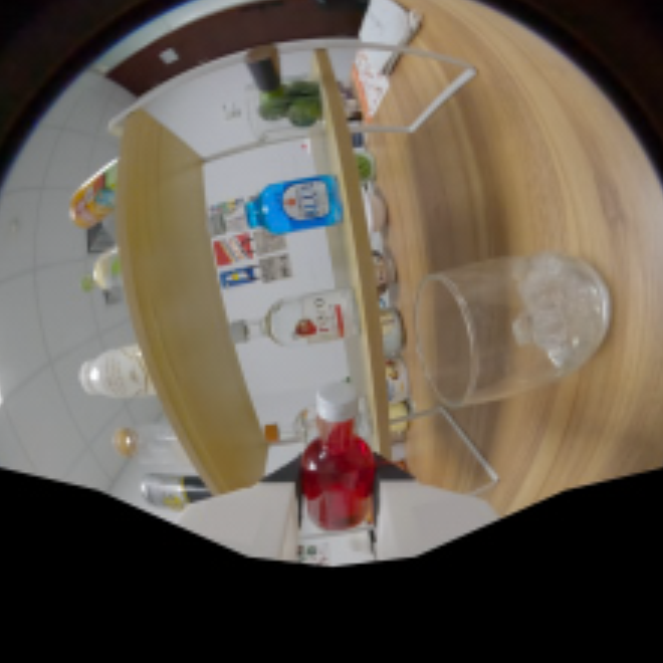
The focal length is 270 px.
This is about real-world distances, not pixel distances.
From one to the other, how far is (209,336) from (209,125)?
2331 millimetres

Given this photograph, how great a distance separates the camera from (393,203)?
0.490 metres

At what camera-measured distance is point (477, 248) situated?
0.254 metres

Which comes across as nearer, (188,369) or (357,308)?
(357,308)

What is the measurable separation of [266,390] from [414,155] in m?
2.142

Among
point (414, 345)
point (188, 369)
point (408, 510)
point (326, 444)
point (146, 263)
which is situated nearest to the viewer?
point (408, 510)

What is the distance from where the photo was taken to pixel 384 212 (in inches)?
21.24

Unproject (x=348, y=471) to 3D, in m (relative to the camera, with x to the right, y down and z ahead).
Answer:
(0.007, 0.057, 0.096)

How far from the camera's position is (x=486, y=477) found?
0.279 meters

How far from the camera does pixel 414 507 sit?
7.0 centimetres

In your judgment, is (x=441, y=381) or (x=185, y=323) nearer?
(x=441, y=381)

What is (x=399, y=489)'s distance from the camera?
0.278 feet

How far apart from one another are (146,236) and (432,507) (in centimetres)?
25.1

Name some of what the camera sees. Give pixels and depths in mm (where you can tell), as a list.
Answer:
- wooden tabletop [507,158]: 152 mm
- blue-tinted bottle [296,206]: 159 mm
- red label [308,326]: 185 mm
- white cap [336,402]

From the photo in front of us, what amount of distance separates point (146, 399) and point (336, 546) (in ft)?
6.544

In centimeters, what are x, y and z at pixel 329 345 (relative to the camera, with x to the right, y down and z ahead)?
(-1.2, 11.0, 211.7)

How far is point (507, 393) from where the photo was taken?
3.66 inches

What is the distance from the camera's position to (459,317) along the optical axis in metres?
0.139
